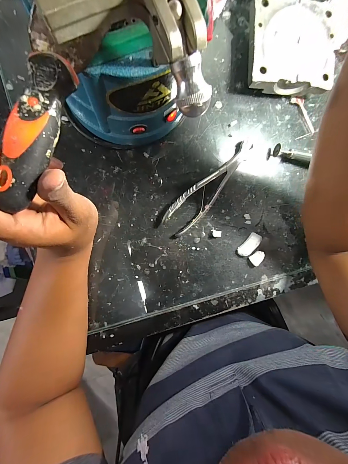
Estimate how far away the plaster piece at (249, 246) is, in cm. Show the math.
Opposite edges: (259, 235), (239, 256)
Actual size parallel to the image plane ≈ 4.8 cm
Apparent size = √((259 − 239)² + (256 − 235)²) = 29 px
Focal length ≈ 210 px
Depth = focal length × actual size ÷ apparent size = 210 × 4.8 ÷ 29 = 34.8 cm
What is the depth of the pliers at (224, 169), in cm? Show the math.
Opposite edges: (162, 223), (250, 142)
Actual size parallel to the image plane ≈ 19.0 cm
Apparent size = √((250 − 162)² + (223 − 142)²) = 120 px
Depth = focal length × actual size ÷ apparent size = 210 × 19.0 ÷ 120 = 33.2 cm
